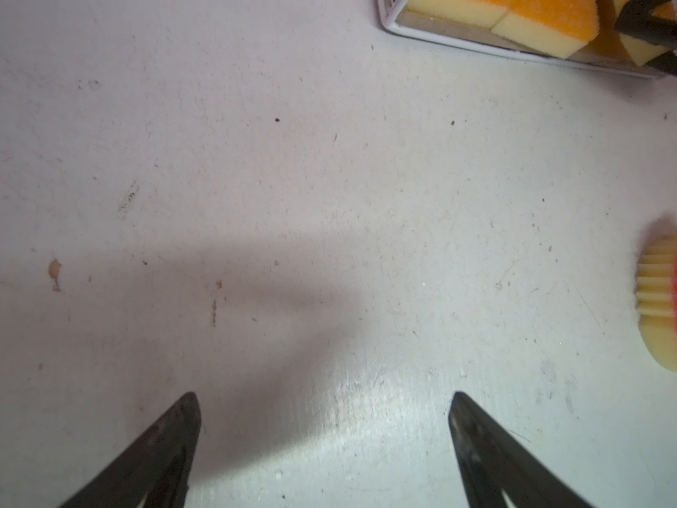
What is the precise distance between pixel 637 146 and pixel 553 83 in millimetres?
107

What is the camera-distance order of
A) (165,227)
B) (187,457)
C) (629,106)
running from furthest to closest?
(629,106) → (165,227) → (187,457)

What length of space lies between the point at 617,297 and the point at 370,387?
0.215 m

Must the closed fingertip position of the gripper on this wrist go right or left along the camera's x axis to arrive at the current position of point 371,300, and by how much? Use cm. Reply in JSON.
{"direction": "right", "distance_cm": 2.2}

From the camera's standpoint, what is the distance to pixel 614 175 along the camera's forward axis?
24.0cm

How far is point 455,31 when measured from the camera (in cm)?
17.2

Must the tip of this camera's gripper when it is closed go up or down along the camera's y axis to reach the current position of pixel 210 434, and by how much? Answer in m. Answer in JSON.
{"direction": "down", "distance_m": 0.018}

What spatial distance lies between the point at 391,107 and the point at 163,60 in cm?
11.4

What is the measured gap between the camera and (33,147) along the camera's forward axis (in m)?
0.098

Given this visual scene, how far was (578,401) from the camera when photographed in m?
0.199

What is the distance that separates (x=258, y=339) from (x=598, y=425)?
23.8 cm

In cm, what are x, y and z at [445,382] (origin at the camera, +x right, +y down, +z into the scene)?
(5.8, 6.5, 15.9)

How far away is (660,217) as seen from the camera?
261 millimetres

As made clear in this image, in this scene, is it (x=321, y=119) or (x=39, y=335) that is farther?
(x=321, y=119)

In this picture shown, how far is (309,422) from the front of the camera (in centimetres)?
12.9

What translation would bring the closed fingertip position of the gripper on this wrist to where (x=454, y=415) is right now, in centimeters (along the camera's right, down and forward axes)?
(4.3, -0.1, -0.1)

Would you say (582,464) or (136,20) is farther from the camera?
(582,464)

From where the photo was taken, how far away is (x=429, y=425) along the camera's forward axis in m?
0.153

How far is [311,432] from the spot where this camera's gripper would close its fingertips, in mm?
43

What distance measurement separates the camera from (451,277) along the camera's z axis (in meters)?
0.167

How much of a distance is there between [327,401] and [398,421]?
41 mm

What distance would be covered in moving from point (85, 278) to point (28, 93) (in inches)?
2.66

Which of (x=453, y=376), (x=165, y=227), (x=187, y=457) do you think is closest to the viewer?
(x=187, y=457)

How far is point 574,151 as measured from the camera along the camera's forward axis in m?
0.223

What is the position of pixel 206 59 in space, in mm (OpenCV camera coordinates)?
(-60, -82, 125)

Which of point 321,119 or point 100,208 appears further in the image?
point 321,119

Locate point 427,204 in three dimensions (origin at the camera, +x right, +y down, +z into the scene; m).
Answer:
(0.051, -0.026, 0.165)
